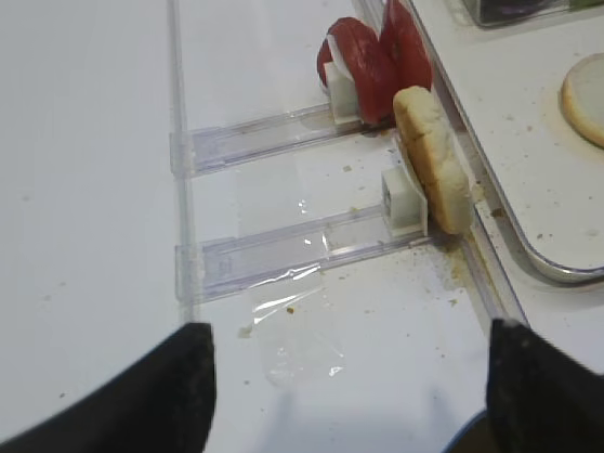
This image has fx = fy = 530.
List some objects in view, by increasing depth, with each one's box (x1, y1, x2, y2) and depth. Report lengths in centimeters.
1. bread slice: [394, 87, 471, 234], 25.4 cm
2. clear plastic slicing guide: [176, 145, 428, 302], 32.8 cm
3. red tomato: [328, 17, 398, 125], 33.9 cm
4. red tomato: [380, 0, 432, 90], 34.5 cm

